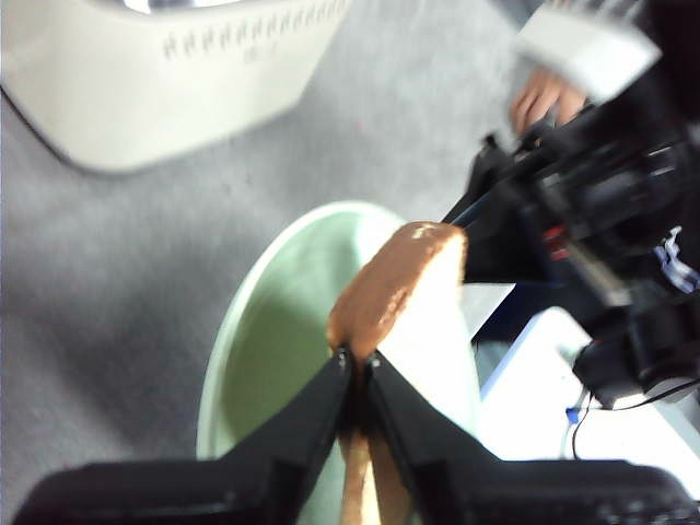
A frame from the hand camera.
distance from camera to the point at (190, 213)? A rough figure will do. 41 centimeters.
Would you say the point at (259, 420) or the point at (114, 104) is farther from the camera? The point at (114, 104).
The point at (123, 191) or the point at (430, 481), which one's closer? The point at (430, 481).
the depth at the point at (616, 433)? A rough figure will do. 52 centimeters.
